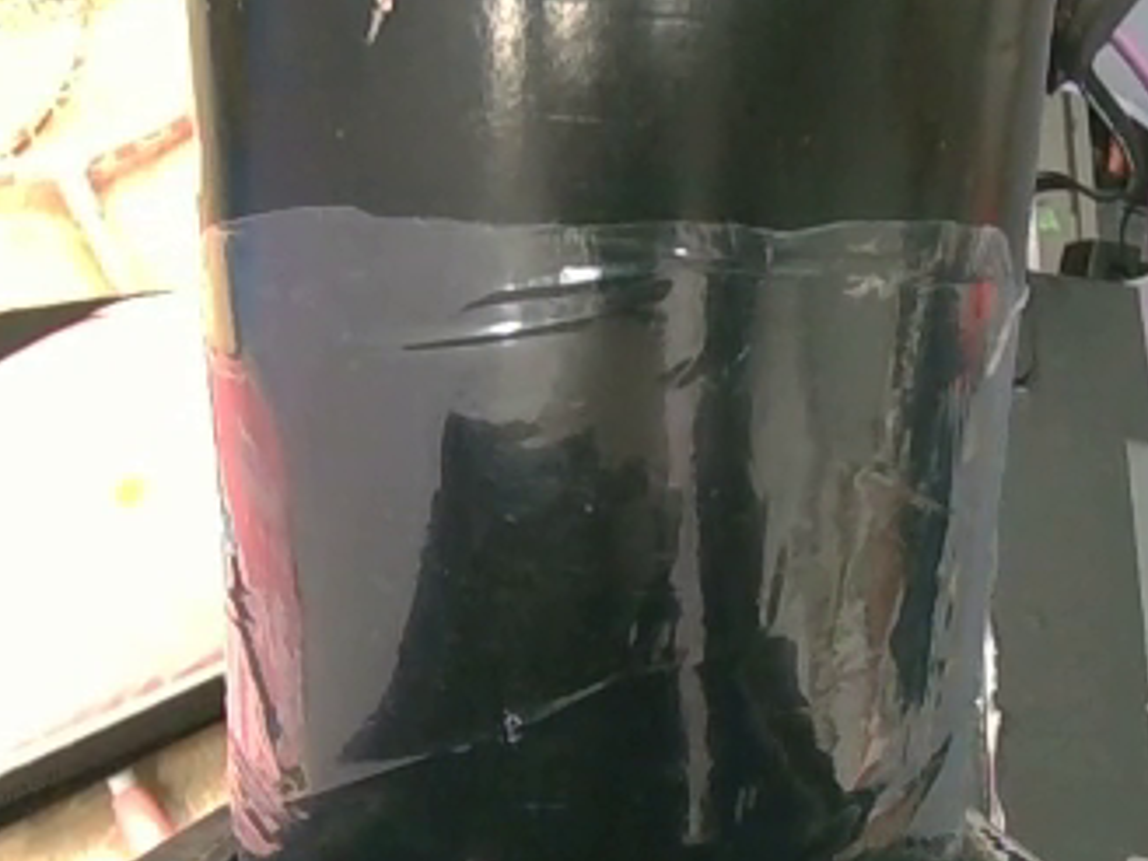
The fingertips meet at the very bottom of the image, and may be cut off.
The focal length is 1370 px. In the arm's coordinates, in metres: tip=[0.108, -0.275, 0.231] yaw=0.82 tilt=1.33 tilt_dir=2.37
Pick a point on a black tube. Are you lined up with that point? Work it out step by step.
Black tube: at (617, 169)
Going straight down, the gripper lands at: (608, 835)
Gap right in the picture ≈ -0.003 m
Gap up in the picture ≈ 0.012 m
Picture right, in the arm's axes = (cos(yaw), sin(yaw)) = (cos(0.82), sin(0.82)) = (0.682, 0.731)
Picture up, in the arm's axes = (-sin(yaw), cos(yaw)) = (-0.731, 0.682)
Move = gap right * picture right + gap up * picture up = -0.003 * (0.682, 0.731) + 0.012 * (-0.731, 0.682) = (-0.011, 0.006) m
Target = tip + move = (0.108, -0.275) + (-0.011, 0.006) = (0.097, -0.269) m
Length of the move = sqrt((-0.011)^2 + 0.006^2) = 0.013 m
Lined up (within 0.02 m)? 0.013 < 0.02, so yes
